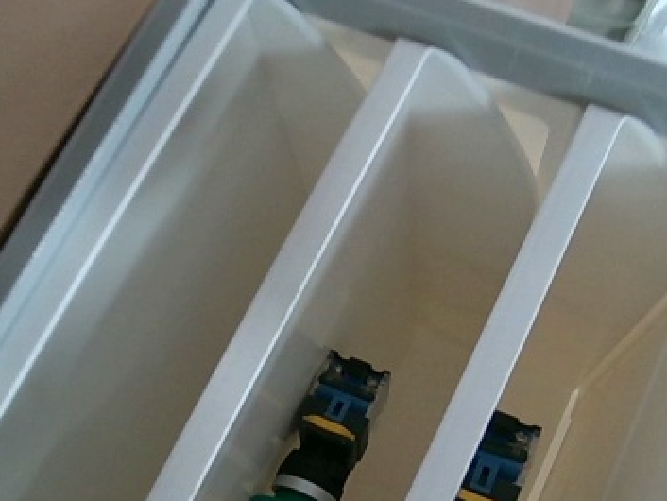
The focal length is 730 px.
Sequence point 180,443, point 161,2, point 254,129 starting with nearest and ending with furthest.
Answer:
point 180,443 < point 161,2 < point 254,129

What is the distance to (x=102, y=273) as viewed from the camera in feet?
0.782

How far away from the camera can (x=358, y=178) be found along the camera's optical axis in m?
0.227

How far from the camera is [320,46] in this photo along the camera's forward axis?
0.864 feet

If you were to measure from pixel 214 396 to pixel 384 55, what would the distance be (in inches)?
5.07

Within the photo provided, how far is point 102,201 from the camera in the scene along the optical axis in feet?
0.773

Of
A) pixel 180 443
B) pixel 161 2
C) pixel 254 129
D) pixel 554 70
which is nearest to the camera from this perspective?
pixel 180 443

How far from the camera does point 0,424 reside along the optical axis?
0.221 metres

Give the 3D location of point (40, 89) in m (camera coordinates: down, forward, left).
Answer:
(-0.047, 0.226, 0.088)

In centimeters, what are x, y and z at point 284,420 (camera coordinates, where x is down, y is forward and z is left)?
(6.7, 28.4, 1.9)

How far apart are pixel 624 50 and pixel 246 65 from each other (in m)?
0.126

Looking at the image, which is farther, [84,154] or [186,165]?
[186,165]

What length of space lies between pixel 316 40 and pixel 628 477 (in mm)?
182

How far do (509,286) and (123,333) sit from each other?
13.7 cm

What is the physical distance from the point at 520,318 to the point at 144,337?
0.469ft

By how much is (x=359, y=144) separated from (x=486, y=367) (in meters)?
0.081

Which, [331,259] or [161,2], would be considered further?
[161,2]

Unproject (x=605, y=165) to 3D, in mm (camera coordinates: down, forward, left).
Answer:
(-27, 241, -88)

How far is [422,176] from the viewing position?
0.295 meters

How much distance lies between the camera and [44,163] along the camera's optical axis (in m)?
0.238

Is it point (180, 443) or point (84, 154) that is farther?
point (84, 154)

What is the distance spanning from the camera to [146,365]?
0.917ft

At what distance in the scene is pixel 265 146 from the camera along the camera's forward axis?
0.993ft
